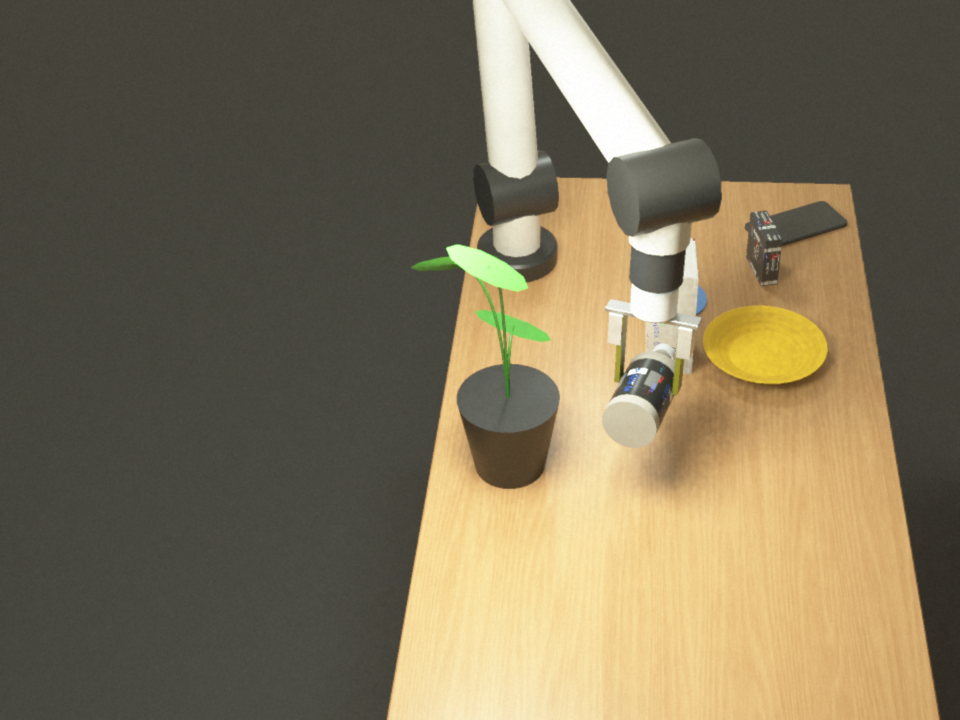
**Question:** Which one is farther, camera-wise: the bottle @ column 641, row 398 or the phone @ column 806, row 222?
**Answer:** the phone

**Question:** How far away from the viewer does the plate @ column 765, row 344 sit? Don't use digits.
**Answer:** two hundred thirteen centimetres

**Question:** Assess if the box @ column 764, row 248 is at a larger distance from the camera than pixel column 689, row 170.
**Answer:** yes

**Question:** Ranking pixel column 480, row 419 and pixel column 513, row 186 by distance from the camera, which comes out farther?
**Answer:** pixel column 513, row 186

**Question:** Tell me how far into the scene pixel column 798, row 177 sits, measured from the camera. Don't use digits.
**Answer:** three hundred sixty-eight centimetres

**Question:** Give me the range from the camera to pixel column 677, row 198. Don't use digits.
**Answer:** one hundred sixty-seven centimetres

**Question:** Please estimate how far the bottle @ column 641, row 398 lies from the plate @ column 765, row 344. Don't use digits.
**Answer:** forty centimetres

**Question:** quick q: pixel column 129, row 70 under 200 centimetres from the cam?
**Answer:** no

